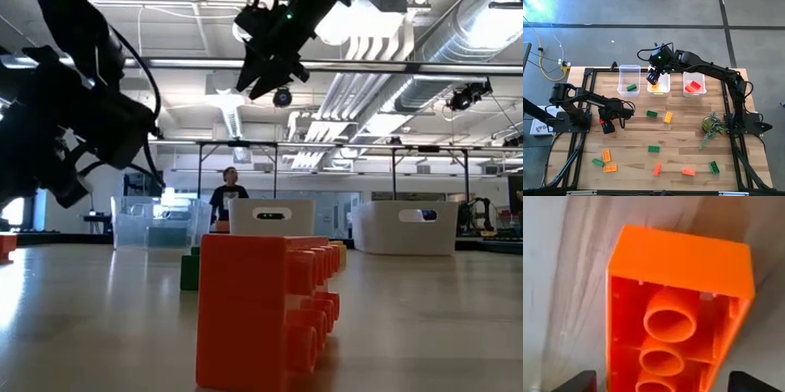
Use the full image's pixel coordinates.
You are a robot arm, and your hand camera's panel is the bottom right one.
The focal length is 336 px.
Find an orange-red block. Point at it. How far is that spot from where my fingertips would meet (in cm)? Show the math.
Where the fingertips would meet: at (668, 388), depth ≈ 11.0 cm
Orange-red block: at (678, 296), depth ≈ 8.0 cm
Ahead = object depth - fingertip depth = 8.0 - 11.0 = -3.0 cm
Right of the fingertips ≈ 0.0 cm
Down from the fingertips ≈ -2.7 cm
Total distance = √(ahead² + right² + down²) = √((-3.0)² + 0.0² + (-2.7)²) = 4.0 cm
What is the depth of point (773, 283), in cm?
9.6
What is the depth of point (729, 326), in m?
0.081
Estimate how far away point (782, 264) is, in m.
0.091
